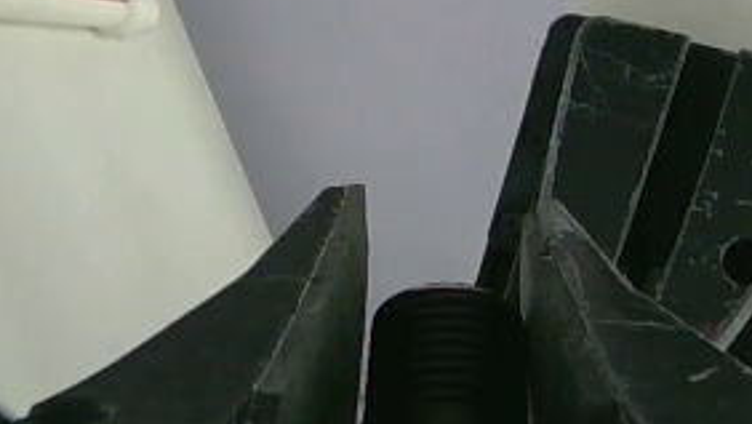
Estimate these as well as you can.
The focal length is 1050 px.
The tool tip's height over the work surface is 275 millimeters.
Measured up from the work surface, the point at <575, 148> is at 293 millimeters.
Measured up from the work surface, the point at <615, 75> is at 305 millimeters.
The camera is 309 millimeters above the work surface.
